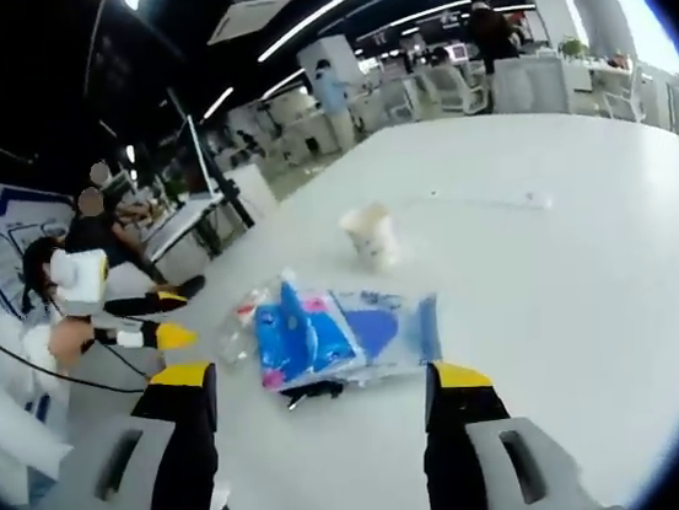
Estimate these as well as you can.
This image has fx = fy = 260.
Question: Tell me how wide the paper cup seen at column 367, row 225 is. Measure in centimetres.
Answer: about 6.2 centimetres

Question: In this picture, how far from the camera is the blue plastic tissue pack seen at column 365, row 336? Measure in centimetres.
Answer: about 27.5 centimetres

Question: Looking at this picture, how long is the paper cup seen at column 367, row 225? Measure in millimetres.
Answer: about 96 millimetres

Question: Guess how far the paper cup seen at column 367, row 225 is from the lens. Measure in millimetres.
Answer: about 347 millimetres

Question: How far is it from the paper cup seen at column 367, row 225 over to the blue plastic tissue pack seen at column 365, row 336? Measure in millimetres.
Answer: about 148 millimetres

